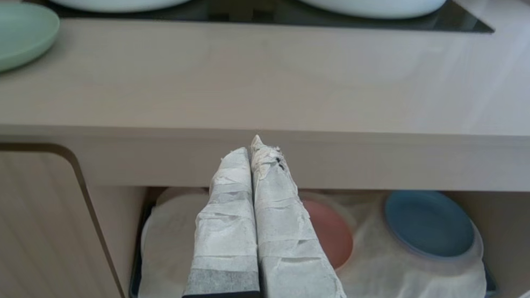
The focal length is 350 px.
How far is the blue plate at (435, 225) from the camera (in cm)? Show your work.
Actual size ≈ 19.7 cm
Opposite edges: (388, 225), (471, 225)
Apparent size = 471 − 388 = 83 px
Distance from the camera = focal length × actual size ÷ apparent size = 350 × 19.7 ÷ 83 = 83.1 cm
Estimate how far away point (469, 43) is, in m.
0.549
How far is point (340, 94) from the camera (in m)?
0.421
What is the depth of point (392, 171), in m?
0.420
